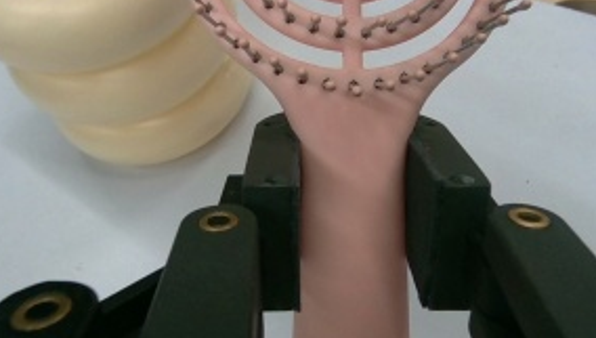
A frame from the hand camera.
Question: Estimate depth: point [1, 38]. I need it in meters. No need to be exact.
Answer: Depth: 0.16 m.

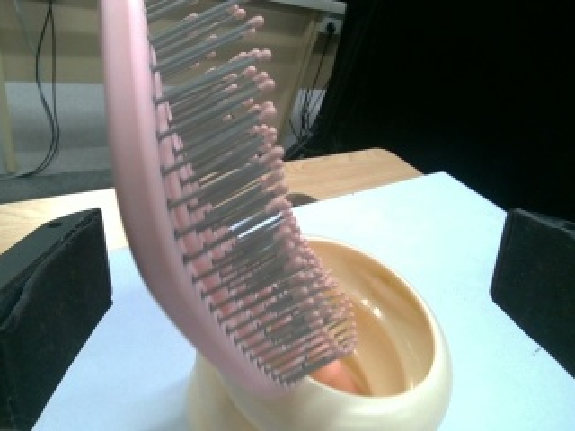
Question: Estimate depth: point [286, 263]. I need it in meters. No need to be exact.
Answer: Depth: 0.08 m.

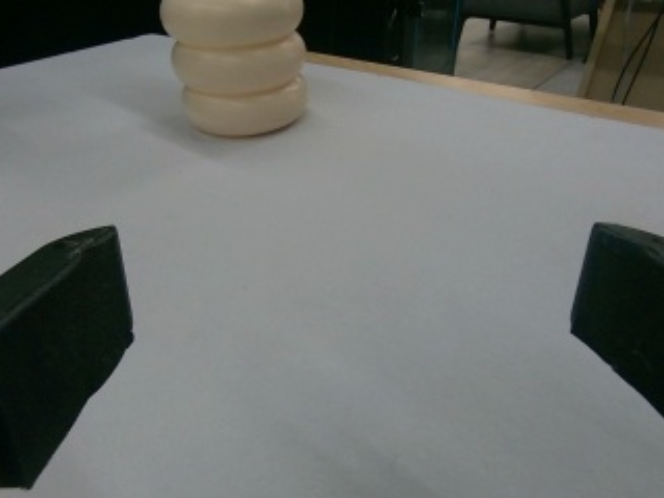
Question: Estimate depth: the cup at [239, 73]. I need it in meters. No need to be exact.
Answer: Depth: 0.31 m.

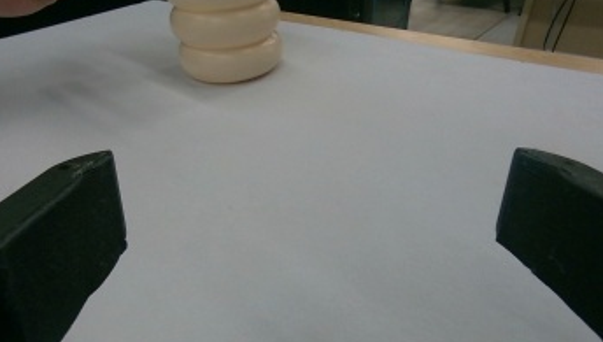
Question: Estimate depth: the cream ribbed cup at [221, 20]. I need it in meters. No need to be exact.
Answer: Depth: 0.32 m.

